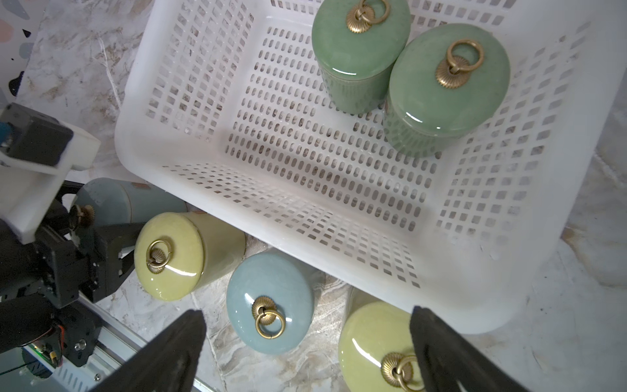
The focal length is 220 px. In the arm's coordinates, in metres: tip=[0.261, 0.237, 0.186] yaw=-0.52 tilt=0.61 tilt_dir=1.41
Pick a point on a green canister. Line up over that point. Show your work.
Green canister: pixel (360, 31)
Spot straight below the gripper: (331, 280)
Offset right in the image ≈ 0.023 m
Offset up in the image ≈ 0.176 m
Image right, in the arm's axes = (cos(yaw), sin(yaw)) = (cos(-0.52), sin(-0.52)) = (0.868, -0.497)
Image up, in the arm's axes = (-sin(yaw), cos(yaw)) = (0.497, 0.868)
Move = offset right * image right + offset up * image up = 0.023 * (0.868, -0.497) + 0.176 * (0.497, 0.868) = (0.107, 0.141) m
Goal = tip + move = (0.261, 0.237) + (0.107, 0.141) = (0.368, 0.378) m
Length of the move = sqrt(0.107^2 + 0.141^2) = 0.177 m
Lined up before the move (within 0.02 m)? 0.177 >= 0.02, so no
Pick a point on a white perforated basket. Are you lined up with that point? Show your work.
White perforated basket: pixel (438, 232)
Spot straight below the gripper: (331, 280)
Offset right in the image ≈ 0.095 m
Offset up in the image ≈ 0.030 m
Image right, in the arm's axes = (cos(yaw), sin(yaw)) = (cos(-0.52), sin(-0.52)) = (0.868, -0.497)
Image up, in the arm's axes = (-sin(yaw), cos(yaw)) = (0.497, 0.868)
Move = offset right * image right + offset up * image up = 0.095 * (0.868, -0.497) + 0.030 * (0.497, 0.868) = (0.097, -0.021) m
Goal = tip + move = (0.261, 0.237) + (0.097, -0.021) = (0.358, 0.216) m
Length of the move = sqrt(0.097^2 + (-0.021)^2) = 0.099 m
Lined up (within 0.02 m)? 0.099 >= 0.02, so no
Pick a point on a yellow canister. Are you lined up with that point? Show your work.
Yellow canister: pixel (190, 248)
Spot straight below the gripper: (331, 280)
Offset right in the image ≈ -0.131 m
Offset up in the image ≈ 0.015 m
Image right, in the arm's axes = (cos(yaw), sin(yaw)) = (cos(-0.52), sin(-0.52)) = (0.868, -0.497)
Image up, in the arm's axes = (-sin(yaw), cos(yaw)) = (0.497, 0.868)
Move = offset right * image right + offset up * image up = -0.131 * (0.868, -0.497) + 0.015 * (0.497, 0.868) = (-0.106, 0.078) m
Goal = tip + move = (0.261, 0.237) + (-0.106, 0.078) = (0.155, 0.315) m
Length of the move = sqrt((-0.106)^2 + 0.078^2) = 0.132 m
Lined up (within 0.02 m)? 0.132 >= 0.02, so no
